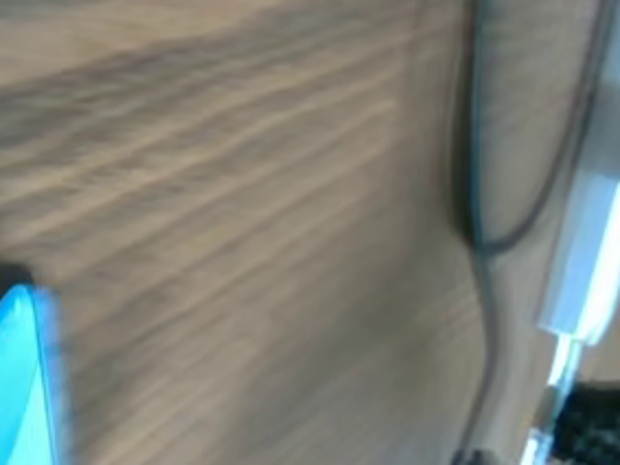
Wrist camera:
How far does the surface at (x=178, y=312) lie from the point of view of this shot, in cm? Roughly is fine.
13cm.

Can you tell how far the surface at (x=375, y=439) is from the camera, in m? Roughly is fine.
0.25m.

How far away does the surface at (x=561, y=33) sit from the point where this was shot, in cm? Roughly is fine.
31cm.

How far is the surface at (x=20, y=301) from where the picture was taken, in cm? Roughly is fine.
9cm.

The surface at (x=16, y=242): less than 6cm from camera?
No.

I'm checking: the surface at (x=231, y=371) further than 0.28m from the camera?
No.

